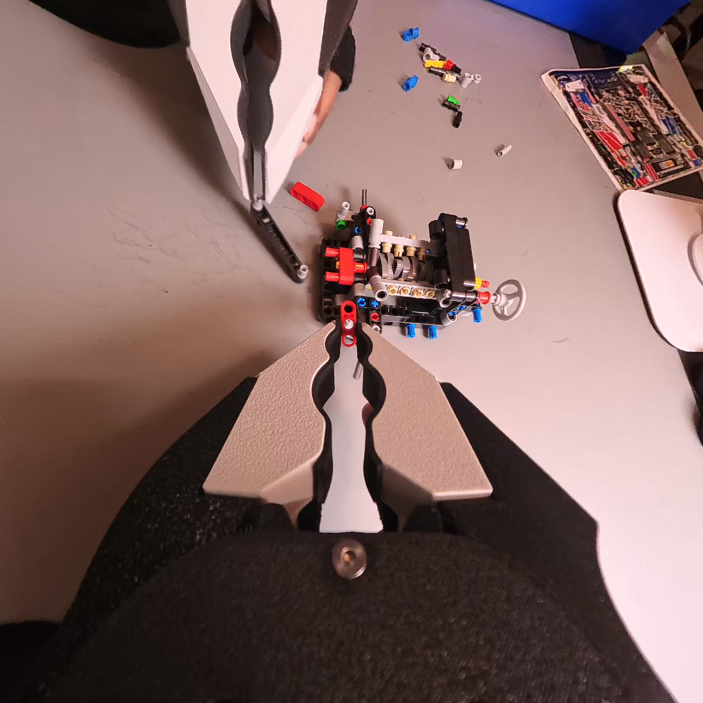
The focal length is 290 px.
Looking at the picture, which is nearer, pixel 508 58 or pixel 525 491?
pixel 525 491

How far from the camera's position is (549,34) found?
351mm

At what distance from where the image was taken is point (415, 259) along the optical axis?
181 millimetres

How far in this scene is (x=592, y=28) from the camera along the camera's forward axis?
0.355 meters

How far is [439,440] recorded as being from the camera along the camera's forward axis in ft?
0.246

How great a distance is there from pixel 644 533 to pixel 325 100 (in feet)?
1.132

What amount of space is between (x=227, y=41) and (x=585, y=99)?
39.8cm

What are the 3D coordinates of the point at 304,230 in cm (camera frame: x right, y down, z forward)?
(-3.3, -8.4, 20.4)

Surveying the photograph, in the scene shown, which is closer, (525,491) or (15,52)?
(525,491)

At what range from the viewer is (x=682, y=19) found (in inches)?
81.22

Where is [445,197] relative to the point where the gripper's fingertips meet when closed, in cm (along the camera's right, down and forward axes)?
(7.7, -11.2, 8.9)

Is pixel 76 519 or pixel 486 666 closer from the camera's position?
pixel 486 666

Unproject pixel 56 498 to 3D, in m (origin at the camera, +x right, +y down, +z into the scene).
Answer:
(-0.135, 0.067, 0.135)

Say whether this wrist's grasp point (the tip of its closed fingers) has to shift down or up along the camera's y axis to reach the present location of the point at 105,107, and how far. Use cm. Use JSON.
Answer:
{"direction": "up", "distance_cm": 14.6}

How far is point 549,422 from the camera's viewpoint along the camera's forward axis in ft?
0.679

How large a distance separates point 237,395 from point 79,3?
0.994 feet

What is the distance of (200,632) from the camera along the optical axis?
4.2cm

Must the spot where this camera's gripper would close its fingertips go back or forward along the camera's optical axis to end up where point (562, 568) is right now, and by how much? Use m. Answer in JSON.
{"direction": "back", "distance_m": 0.101}

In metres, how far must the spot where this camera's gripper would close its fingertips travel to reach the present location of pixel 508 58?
0.382

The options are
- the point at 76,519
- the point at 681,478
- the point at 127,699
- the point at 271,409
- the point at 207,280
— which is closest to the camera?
the point at 127,699

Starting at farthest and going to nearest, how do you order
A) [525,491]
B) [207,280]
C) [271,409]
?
1. [207,280]
2. [271,409]
3. [525,491]

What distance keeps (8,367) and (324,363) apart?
16.4 centimetres

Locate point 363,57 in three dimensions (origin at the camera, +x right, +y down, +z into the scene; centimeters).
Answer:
(1.1, -26.4, 26.5)

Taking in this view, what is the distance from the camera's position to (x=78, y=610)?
0.155ft

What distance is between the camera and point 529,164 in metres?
0.278

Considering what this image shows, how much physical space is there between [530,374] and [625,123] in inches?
13.89

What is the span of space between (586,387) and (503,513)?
21.9 centimetres
